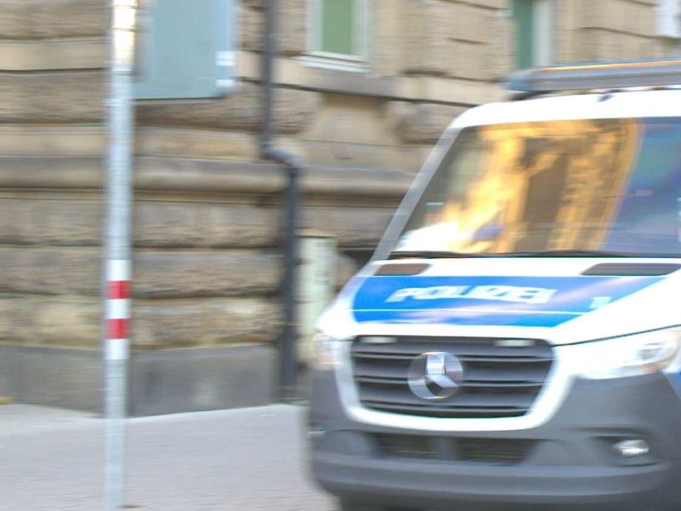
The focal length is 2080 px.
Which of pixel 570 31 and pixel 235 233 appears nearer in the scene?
pixel 235 233

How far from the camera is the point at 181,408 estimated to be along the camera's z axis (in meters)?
16.1

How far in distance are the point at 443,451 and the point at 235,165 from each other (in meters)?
7.88

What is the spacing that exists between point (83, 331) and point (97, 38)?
2300mm

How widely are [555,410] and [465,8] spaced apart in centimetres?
1146

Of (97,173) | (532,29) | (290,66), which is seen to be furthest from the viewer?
(532,29)

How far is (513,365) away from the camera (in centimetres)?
893

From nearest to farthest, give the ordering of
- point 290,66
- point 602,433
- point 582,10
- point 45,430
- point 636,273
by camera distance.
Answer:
point 602,433
point 636,273
point 45,430
point 290,66
point 582,10

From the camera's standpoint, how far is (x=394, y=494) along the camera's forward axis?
30.1 feet

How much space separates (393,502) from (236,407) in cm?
771

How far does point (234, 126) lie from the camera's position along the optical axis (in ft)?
55.0

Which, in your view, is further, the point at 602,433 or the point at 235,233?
the point at 235,233

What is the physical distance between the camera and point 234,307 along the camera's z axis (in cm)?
1665

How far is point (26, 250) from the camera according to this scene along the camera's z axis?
16.8m

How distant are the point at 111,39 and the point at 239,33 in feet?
5.86

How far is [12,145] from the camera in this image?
55.0 ft

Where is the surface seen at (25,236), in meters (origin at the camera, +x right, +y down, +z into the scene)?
(-2.54, -0.15, 16.69)

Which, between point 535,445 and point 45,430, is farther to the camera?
point 45,430

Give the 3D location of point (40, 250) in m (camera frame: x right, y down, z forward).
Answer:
(-2.42, -0.04, 16.71)

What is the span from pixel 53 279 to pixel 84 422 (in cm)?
150

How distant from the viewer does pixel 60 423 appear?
15.3 meters

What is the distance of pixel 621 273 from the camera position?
9382 mm

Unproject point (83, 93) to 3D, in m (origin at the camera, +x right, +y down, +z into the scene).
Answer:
(-2.03, -1.27, 16.36)
